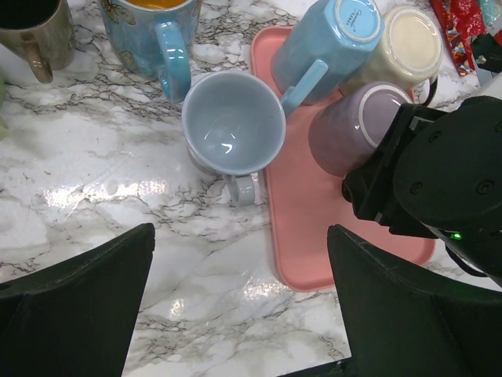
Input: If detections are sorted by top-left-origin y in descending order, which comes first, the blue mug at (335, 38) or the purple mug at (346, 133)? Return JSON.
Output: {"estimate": "the purple mug"}
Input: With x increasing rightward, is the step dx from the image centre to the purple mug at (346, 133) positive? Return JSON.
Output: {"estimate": "yes"}
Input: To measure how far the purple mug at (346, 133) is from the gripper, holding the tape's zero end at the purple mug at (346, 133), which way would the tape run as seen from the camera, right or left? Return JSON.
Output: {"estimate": "left"}
